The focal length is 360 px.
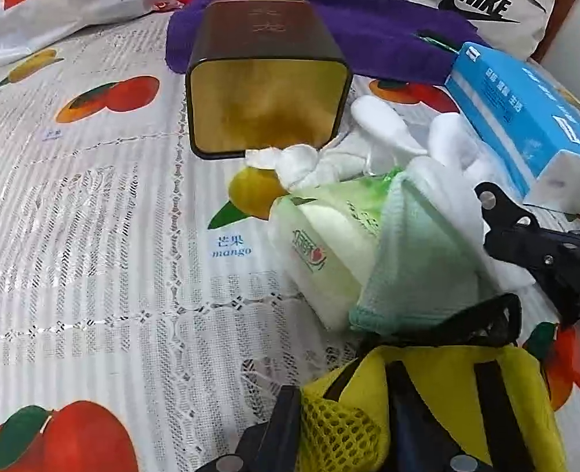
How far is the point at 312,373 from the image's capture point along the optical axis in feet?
0.411

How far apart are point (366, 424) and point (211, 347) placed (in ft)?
0.216

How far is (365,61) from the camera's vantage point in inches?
10.73

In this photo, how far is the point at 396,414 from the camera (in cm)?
9.0

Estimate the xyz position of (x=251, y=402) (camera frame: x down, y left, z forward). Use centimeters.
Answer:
(5.8, 1.5, 11.7)

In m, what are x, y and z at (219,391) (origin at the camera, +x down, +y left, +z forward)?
(0.054, 0.027, 0.118)

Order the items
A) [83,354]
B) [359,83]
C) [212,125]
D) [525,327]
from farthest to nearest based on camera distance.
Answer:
[359,83] > [212,125] > [525,327] > [83,354]

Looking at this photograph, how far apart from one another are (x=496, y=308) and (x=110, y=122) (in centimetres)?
24.6

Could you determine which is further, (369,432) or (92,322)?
(92,322)

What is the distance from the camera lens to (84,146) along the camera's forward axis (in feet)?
0.647

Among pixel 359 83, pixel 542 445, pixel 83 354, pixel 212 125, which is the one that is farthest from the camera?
pixel 359 83

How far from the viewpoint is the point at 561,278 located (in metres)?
0.126

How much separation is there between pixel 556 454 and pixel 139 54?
1.287ft

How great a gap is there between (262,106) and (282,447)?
15.4cm

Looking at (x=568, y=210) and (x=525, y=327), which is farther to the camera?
(x=568, y=210)

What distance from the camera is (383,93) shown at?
0.269 meters

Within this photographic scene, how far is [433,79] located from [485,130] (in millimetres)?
81

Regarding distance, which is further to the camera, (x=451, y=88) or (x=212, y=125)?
(x=451, y=88)

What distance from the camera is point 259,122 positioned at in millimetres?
183

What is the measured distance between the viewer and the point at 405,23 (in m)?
0.403

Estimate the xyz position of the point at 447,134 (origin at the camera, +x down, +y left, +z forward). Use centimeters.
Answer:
(-6.1, -8.5, 18.1)

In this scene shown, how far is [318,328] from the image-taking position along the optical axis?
137 mm

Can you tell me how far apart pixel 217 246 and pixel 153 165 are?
71 millimetres
